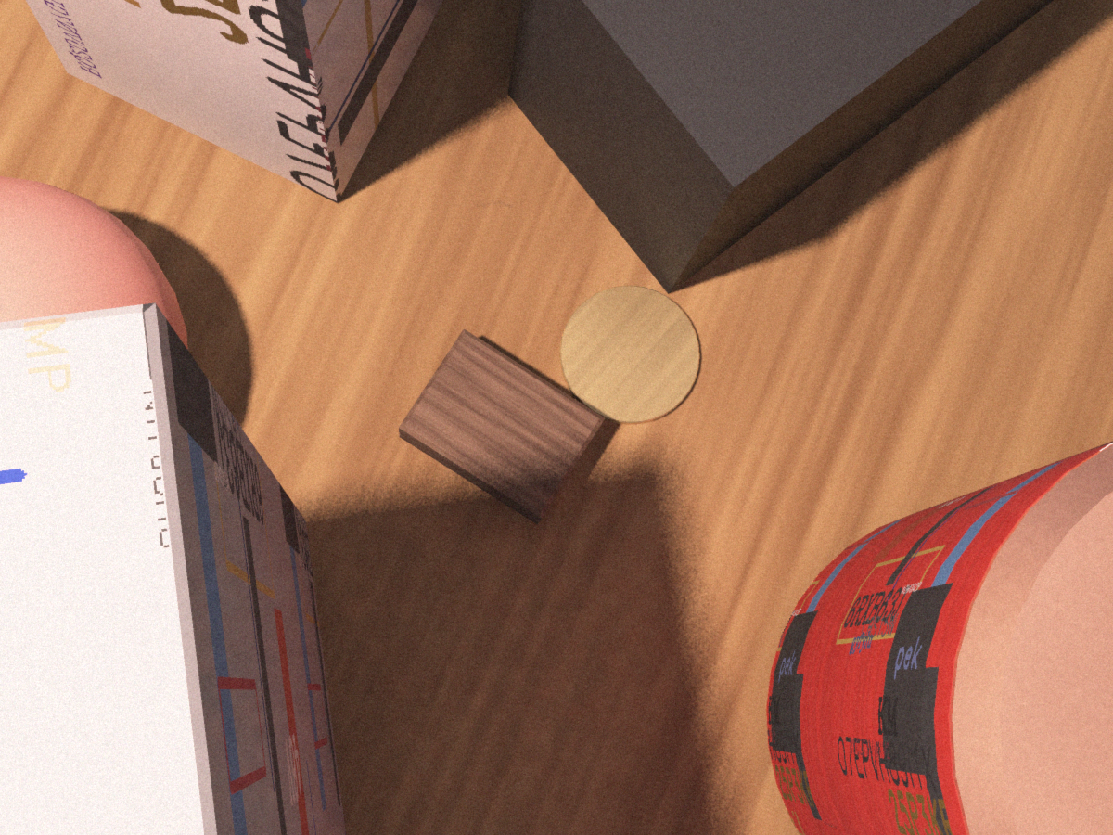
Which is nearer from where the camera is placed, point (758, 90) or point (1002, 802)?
point (1002, 802)

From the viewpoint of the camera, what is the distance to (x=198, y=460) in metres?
0.14

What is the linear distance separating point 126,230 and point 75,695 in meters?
0.15

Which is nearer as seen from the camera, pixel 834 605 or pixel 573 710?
pixel 834 605

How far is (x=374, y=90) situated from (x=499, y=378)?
53 mm

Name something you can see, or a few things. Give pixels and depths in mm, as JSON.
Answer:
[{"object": "coin", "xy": [629, 354], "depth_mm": 295}]

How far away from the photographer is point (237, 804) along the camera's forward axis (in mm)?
134

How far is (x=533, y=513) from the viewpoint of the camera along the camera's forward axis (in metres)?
0.28

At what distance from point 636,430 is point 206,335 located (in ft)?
0.26

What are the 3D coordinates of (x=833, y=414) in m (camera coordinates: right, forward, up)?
(0.050, 0.298, 0.001)

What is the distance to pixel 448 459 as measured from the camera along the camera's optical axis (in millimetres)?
281

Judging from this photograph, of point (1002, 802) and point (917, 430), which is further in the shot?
point (917, 430)

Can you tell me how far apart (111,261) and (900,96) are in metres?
0.13

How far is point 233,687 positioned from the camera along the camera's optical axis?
0.14 meters

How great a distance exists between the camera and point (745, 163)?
237mm

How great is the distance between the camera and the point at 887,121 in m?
0.30

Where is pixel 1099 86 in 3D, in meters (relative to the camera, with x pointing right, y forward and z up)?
(0.102, 0.313, 0.062)

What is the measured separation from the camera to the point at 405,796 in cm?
28.2
